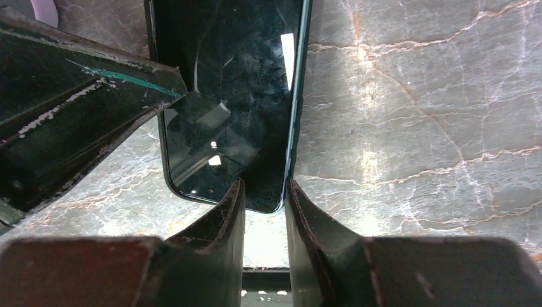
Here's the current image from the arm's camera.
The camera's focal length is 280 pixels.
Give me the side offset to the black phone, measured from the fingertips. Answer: left 0.015 meters
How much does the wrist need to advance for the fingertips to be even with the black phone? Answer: 0.036 meters
